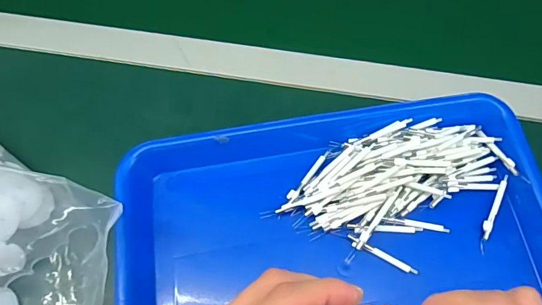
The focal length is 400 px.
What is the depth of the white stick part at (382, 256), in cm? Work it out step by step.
Opposite edges: (347, 237), (417, 274)
Physical span ≈ 6.1 cm
Span in the image = √((417 − 347)² + (274 − 237)²) = 79 px
Distance from the camera = focal length × physical span / span in the image = 400 × 6.1 / 79 = 30.9 cm
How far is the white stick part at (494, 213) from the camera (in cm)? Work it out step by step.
Opposite edges: (506, 175), (481, 250)
Physical span ≈ 6.4 cm
Span in the image = √((506 − 481)² + (250 − 175)²) = 79 px
Distance from the camera = focal length × physical span / span in the image = 400 × 6.4 / 79 = 32.4 cm
